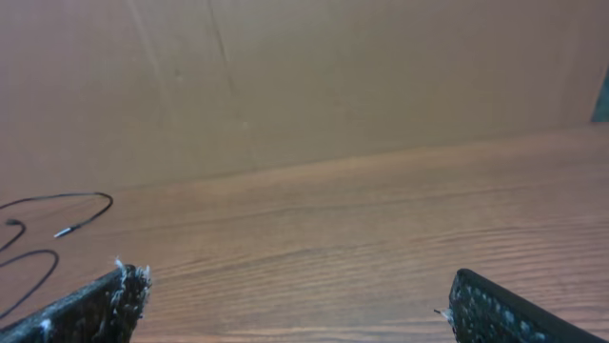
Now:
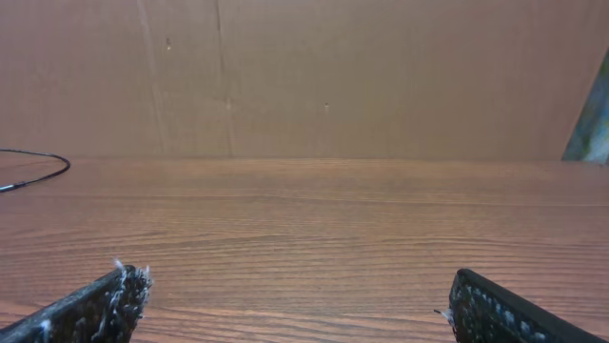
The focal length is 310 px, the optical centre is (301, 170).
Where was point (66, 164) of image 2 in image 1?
[109, 200]
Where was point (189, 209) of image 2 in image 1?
[226, 231]
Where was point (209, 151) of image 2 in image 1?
[234, 168]
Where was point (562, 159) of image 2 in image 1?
[592, 121]
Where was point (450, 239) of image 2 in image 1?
[477, 231]
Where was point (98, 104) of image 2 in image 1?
[126, 141]
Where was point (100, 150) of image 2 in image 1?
[136, 181]
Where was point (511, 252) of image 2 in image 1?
[540, 238]
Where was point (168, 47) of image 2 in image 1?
[180, 78]
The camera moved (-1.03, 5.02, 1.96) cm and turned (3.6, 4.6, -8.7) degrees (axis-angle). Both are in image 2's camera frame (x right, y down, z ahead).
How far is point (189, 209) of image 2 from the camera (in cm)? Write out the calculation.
Same point in image 1: (226, 231)
Lens distortion: small
Without the rotation = (226, 231) rotated by (-3.6, -4.6, 8.7) degrees = (188, 239)
Disparity in y = 239 − 209 = 30 px
Pixels from centre = 239 − 170 = 69 px
Depth = (focal length × move down − pixels from centre × move ahead) ÷ disparity = (310 × 5.02 − 69 × 1.96) ÷ 30 = (1556.2 − 135.24) ÷ 30 = 1420.96 ÷ 30 = 47.4 cm
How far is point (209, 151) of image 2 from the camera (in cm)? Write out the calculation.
Same point in image 1: (234, 168)
Lens distortion: small
Without the rotation = (234, 168) rotated by (-3.6, -4.6, 8.7) degrees = (207, 175)
Disparity in y = 175 − 151 = 24 px
Pixels from centre = 175 − 170 = 5 px
Depth = (focal length × move down − pixels from centre × move ahead) ÷ disparity = (310 × 5.02 − 5 × 1.96) ÷ 24 = (1556.2 − 9.8) ÷ 24 = 1546.4 ÷ 24 = 64.4 cm
